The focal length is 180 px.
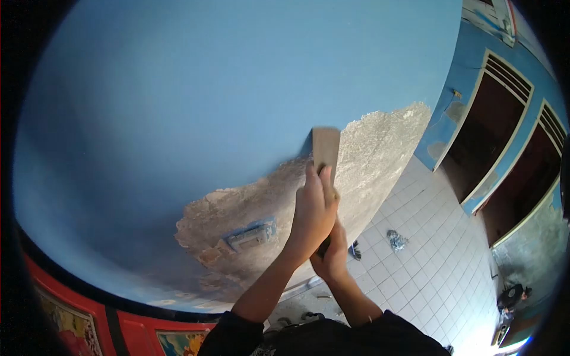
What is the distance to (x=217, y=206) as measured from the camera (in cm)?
25.5

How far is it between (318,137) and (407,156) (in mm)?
373

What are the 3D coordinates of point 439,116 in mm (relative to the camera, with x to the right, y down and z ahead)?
(2419, -1078, 2216)

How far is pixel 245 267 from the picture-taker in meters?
0.501

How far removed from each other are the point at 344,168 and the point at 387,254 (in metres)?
1.868

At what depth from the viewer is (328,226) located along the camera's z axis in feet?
0.762

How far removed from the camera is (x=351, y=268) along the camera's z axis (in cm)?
168.8

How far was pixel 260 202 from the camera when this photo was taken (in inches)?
11.73

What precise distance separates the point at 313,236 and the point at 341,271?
0.288 ft

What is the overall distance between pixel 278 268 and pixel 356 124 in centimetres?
24.7

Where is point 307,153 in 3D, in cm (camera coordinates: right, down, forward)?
(2.0, -3.9, 26.5)

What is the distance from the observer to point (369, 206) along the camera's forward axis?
610mm

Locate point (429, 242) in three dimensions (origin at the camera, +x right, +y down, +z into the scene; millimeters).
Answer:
(1772, 808, 1828)

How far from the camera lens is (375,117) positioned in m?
0.275

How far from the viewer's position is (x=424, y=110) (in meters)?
0.329

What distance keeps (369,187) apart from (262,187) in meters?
0.335

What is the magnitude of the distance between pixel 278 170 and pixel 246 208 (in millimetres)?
88

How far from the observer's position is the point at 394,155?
415mm
